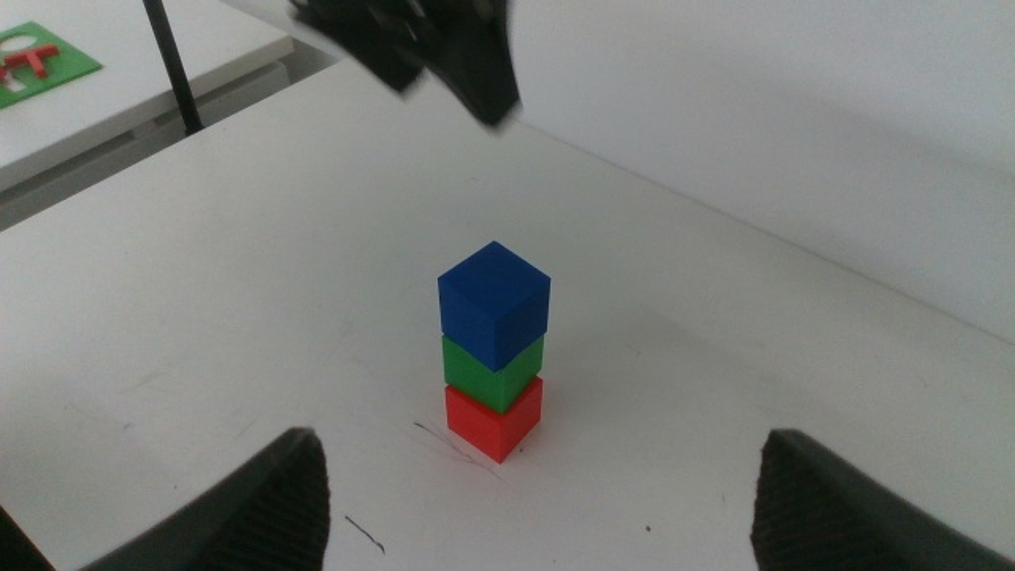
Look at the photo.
1. When the green card at 68,64 is spotted before the green cube at 495,387 during a straight side-to-side glance across the photo, toward which side, right or left, is the glance moving?
right
2. Suppose the picture is reflected across a vertical line. Would the green card at 68,64 then sit to the right or left of the blue cube at 495,291?
right
3. If the green card at 68,64 gets picked up only if it is not closer to the camera than the blue cube at 495,291, does the green card at 68,64 get picked up?
yes
4. If you crop this photo from the top edge downward, is the blue cube at 495,291 the last of the two to be cut away, compared with the green cube at 495,387?
no
